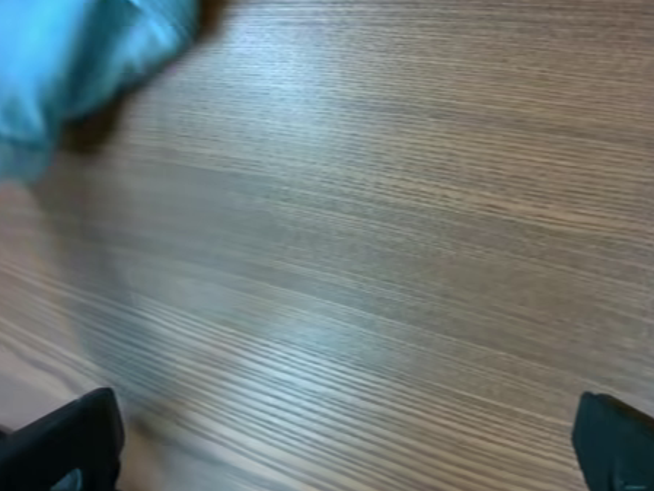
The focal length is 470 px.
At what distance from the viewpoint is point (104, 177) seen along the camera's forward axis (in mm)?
407

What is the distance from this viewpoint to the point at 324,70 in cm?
30.1

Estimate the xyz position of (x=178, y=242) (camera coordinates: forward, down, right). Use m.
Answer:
(0.387, -0.002, -0.118)

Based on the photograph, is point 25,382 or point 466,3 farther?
point 25,382

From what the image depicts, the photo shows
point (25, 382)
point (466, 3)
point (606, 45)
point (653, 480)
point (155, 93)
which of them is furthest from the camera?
point (25, 382)

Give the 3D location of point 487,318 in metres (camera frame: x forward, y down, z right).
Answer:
(0.290, 0.046, 0.100)

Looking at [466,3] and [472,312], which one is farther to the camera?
[472,312]

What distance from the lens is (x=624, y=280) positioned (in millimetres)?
251

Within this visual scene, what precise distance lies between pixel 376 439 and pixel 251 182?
0.21 m

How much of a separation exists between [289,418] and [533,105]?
287 millimetres

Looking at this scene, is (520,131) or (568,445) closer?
(520,131)

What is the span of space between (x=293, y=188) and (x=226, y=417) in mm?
210

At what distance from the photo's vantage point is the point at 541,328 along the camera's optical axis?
0.28m

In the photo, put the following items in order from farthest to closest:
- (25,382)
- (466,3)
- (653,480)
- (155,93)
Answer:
(25,382), (155,93), (466,3), (653,480)

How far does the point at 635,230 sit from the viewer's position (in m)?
0.24

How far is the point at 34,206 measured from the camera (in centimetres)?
45.5

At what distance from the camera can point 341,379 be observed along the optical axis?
0.35m

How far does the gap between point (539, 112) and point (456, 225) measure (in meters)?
0.08

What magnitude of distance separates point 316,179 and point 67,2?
0.20 meters

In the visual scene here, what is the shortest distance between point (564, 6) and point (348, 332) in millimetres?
238

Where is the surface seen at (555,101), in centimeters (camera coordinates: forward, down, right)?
(24.6, -7.8, 12.4)

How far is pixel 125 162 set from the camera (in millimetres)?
392

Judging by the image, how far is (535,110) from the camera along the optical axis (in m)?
0.25
